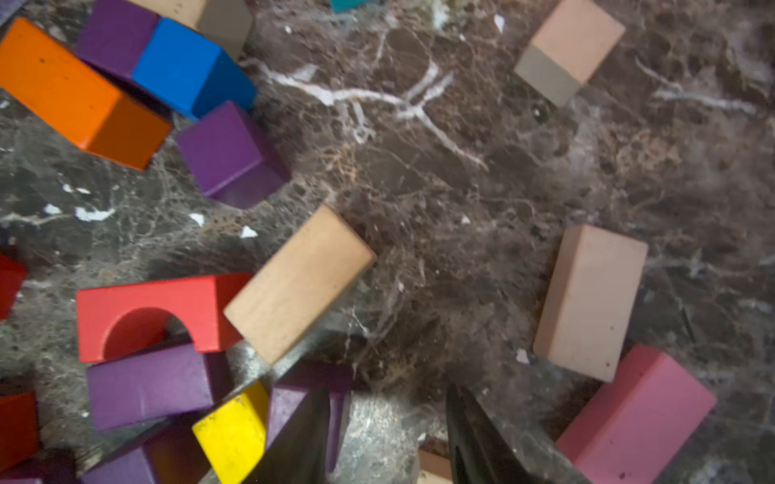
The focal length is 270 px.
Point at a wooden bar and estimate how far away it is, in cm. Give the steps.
Pixel: (592, 301)
Endpoints: (571, 370), (608, 231)
Apparent size = √((608 - 571)² + (370 - 231)²) = 144 px
True size ≈ 5.9 cm
Distance = focal length · true size / apparent size = 270 · 5.9 / 144 = 11.1 cm
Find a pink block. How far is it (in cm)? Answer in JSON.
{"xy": [636, 414], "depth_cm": 11.6}
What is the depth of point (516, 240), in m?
0.14
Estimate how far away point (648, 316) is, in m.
0.13
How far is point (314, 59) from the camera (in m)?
0.14
